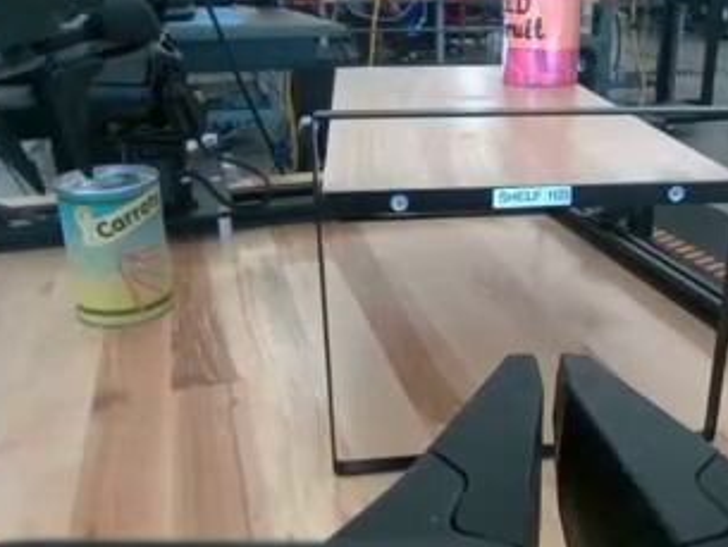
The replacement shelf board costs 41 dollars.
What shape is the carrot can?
The carrot can is a cylinder.
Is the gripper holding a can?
No, the gripper isn't holding a can.
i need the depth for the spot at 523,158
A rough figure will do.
approx. 39 cm
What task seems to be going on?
A robot gripper seems to be picking up or placing cans around a shelf.
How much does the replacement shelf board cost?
41 dollars
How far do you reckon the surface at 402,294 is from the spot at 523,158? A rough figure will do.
approx. 23 cm
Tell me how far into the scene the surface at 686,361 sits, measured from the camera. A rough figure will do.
approx. 48 cm
